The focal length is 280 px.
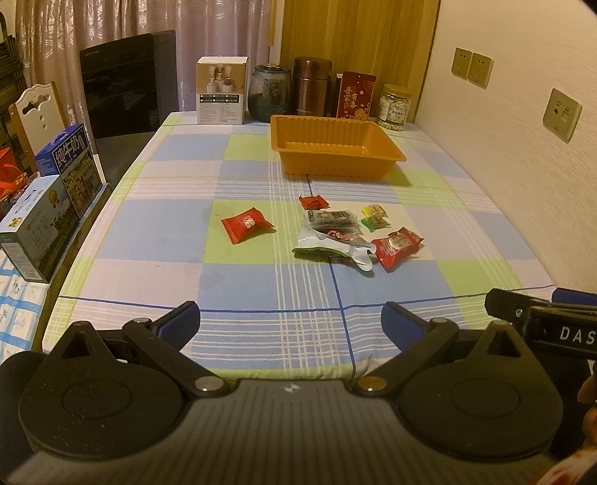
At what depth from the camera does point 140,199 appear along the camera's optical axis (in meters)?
0.448

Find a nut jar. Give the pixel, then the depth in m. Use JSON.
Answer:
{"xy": [394, 108], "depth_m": 0.760}

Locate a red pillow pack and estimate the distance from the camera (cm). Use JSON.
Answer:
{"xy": [245, 224], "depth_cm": 39.4}

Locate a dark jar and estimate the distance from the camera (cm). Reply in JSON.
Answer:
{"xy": [271, 93], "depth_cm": 69.6}

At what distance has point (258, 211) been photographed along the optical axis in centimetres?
42.2

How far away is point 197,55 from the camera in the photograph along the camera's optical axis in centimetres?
133.4

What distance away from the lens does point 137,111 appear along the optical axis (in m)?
0.820

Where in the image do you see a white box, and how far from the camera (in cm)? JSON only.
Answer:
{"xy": [222, 90], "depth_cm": 65.3}

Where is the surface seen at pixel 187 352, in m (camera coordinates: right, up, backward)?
(-0.111, -0.126, -0.267)

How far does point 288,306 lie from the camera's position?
1.067ft

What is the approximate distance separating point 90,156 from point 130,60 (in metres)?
0.385

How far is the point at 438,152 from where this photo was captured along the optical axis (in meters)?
0.730

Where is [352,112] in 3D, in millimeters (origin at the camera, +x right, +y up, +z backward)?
(186, 373, -771)

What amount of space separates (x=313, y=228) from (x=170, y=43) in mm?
970

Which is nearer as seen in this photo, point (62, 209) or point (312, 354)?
point (312, 354)

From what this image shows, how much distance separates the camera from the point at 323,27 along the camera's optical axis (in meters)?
0.656

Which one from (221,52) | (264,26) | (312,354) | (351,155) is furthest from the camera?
(221,52)

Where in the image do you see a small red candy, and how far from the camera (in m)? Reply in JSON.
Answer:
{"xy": [314, 202], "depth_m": 0.464}

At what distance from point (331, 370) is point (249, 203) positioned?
301 millimetres

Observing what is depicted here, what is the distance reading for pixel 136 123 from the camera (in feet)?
2.787

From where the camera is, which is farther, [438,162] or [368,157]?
[438,162]

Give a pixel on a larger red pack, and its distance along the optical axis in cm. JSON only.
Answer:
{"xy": [397, 244], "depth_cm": 37.6}

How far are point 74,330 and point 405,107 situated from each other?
920mm
